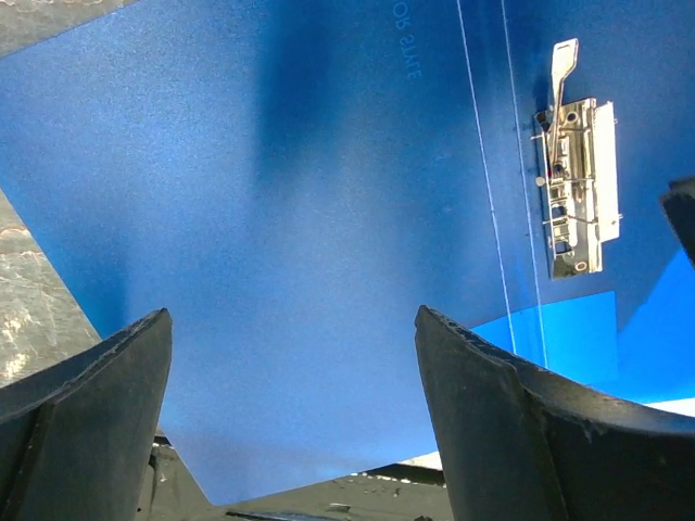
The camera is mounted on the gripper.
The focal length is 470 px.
Figure out the distance from the fingertips to the metal clip mechanism at pixel (578, 179).
(1) 0.275 metres (2) 0.633 metres (3) 0.181 metres (4) 0.417 metres
3
Figure out the distance from the fingertips to the blue cover at pixel (258, 165).
(1) 0.116 metres (2) 0.182 metres
1
